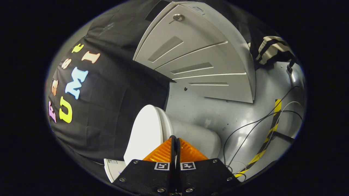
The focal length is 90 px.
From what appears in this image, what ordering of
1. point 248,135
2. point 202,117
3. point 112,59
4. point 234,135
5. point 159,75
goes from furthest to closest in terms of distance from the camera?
point 159,75, point 112,59, point 202,117, point 234,135, point 248,135

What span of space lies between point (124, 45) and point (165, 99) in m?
0.987

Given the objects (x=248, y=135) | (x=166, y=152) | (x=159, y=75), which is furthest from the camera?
(x=159, y=75)

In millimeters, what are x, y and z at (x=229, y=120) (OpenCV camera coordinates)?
(312, 127, 458)

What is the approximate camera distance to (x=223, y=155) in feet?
1.228

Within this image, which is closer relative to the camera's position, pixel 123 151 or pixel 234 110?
pixel 234 110

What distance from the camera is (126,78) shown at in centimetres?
85.9

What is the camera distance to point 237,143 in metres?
0.351

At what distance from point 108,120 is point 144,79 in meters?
0.706

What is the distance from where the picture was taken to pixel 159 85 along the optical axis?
116.7 centimetres

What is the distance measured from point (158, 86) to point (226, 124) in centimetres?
96.1

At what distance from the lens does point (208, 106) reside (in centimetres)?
59.6

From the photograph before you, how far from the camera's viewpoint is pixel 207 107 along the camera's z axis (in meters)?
0.600

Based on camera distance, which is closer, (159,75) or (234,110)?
(234,110)

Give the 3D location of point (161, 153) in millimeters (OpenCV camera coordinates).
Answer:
(-19, 76, 95)

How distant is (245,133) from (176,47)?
52.0 cm

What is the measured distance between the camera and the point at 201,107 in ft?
2.099

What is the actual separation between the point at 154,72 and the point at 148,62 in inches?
33.93

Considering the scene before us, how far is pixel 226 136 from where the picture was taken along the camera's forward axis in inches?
16.94

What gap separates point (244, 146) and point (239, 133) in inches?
3.76

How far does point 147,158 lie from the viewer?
81mm

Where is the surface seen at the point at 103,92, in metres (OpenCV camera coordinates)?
(-0.777, -0.114, 0.691)

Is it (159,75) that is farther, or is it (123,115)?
(159,75)
